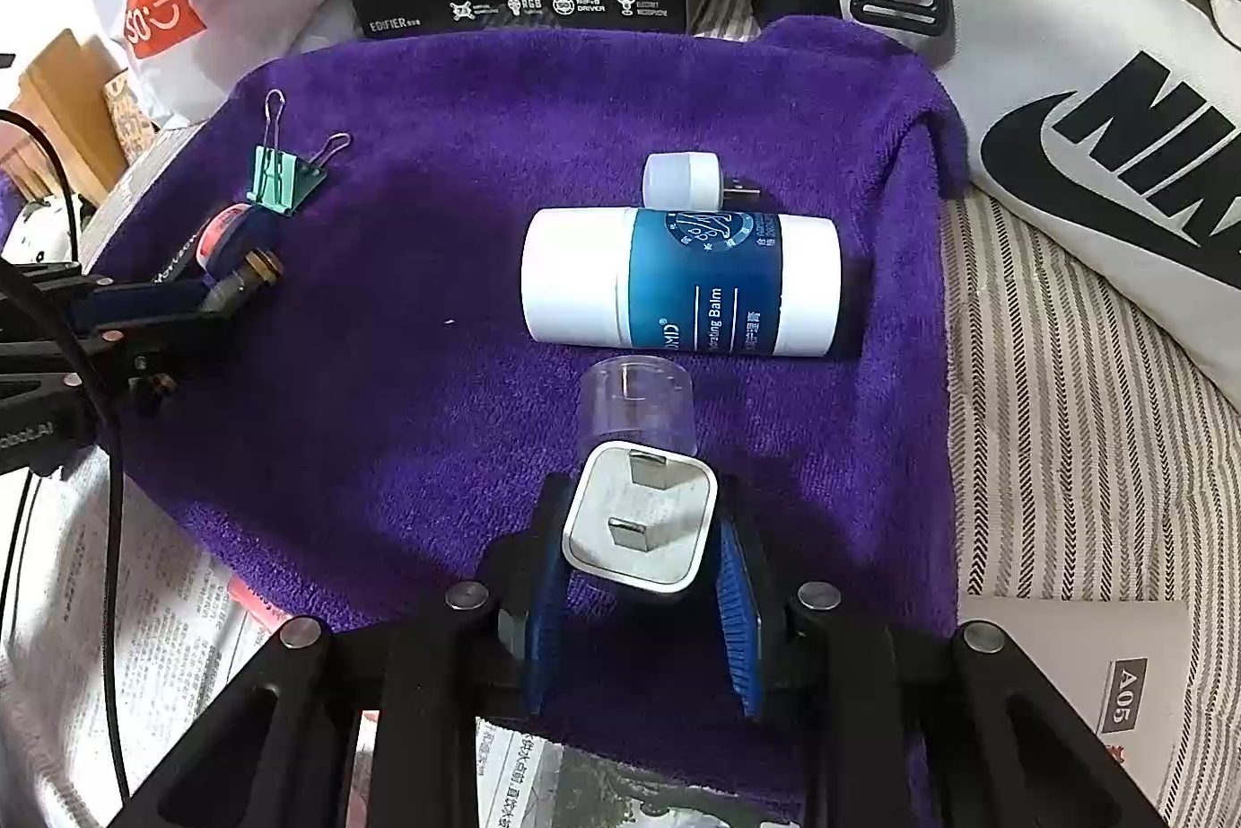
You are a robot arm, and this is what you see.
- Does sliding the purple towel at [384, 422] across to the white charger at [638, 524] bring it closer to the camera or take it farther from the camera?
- Closer
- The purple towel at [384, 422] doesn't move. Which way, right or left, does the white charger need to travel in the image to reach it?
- Left
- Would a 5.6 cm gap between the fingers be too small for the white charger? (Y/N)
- N
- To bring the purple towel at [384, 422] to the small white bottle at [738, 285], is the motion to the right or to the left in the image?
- Right
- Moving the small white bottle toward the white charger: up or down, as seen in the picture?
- Down
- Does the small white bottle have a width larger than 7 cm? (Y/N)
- N
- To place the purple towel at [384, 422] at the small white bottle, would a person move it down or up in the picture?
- Up
